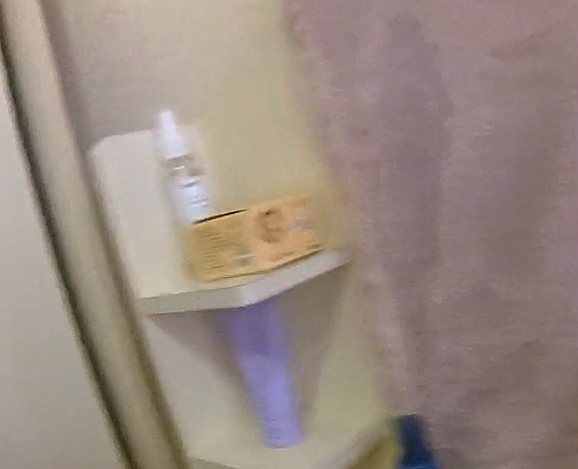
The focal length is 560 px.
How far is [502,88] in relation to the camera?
0.286m

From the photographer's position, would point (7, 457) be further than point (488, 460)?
Yes

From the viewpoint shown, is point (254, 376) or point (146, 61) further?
point (146, 61)

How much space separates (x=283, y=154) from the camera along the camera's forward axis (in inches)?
16.27

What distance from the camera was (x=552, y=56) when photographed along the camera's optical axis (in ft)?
0.866

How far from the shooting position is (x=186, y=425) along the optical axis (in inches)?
16.33

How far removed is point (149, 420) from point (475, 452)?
34.0cm

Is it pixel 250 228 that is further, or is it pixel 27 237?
pixel 27 237

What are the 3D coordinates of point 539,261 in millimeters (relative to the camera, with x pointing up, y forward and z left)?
(-10, 286, -133)

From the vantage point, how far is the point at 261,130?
1.396 feet

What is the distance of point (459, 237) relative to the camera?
318 millimetres

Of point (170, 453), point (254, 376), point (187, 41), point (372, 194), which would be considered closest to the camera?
point (372, 194)

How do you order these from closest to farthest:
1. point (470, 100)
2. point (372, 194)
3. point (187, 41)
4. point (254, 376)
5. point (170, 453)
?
point (470, 100) < point (372, 194) < point (254, 376) < point (187, 41) < point (170, 453)

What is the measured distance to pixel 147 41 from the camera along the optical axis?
1.644ft

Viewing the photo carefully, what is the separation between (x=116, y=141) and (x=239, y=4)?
0.469ft

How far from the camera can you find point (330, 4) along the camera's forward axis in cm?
34.9

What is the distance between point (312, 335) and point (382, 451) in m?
0.103

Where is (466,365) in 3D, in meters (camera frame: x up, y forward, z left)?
(-0.075, 0.326, -0.107)

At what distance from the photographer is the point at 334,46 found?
352 mm

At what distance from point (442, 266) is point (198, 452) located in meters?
0.235

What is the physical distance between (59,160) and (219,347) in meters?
0.275

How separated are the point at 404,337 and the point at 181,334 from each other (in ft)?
0.556

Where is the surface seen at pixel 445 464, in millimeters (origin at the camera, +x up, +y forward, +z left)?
(-146, 344, -104)
